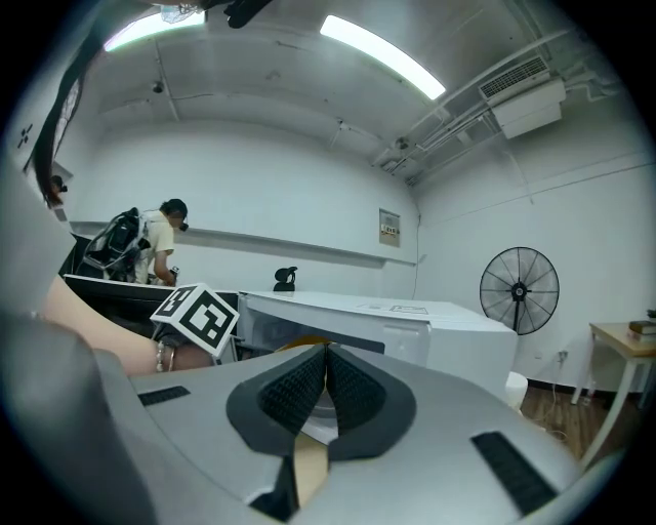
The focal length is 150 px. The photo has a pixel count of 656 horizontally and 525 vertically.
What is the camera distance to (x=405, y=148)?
1.63 m

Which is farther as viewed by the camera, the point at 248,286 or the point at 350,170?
the point at 350,170

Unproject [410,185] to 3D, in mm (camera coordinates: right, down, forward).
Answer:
(1569, -1521, 2550)

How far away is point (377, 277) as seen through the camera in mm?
2246

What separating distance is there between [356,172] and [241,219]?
172.5 cm

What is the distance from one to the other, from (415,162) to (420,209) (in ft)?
2.70

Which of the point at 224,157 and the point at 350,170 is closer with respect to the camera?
the point at 224,157

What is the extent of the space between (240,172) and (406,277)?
2773 mm

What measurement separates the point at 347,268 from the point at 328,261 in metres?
0.29

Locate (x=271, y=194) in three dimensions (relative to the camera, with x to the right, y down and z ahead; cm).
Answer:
(-64.9, -80.9, 162.2)

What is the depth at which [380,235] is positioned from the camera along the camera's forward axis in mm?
2178

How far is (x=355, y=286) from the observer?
209.1cm

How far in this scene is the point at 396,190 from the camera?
7.861ft

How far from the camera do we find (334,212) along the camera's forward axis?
191.1 centimetres

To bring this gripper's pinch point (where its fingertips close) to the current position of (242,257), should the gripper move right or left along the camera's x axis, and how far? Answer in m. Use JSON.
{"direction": "left", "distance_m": 0.941}

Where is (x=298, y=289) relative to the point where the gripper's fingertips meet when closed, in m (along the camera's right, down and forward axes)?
(-0.339, 0.240, 1.702)

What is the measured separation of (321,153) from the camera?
74.69 inches

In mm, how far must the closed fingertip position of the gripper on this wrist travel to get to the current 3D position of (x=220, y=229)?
1758

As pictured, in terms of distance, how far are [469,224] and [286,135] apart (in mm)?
2814

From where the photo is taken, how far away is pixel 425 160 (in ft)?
6.92

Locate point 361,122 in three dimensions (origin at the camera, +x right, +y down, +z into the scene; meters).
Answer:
(0.466, -1.993, 1.686)

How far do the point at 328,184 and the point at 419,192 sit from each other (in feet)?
5.93

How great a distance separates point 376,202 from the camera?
7.208ft

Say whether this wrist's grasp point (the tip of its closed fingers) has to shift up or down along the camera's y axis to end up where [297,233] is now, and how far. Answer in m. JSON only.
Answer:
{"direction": "up", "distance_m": 0.414}

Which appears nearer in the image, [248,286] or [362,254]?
[248,286]
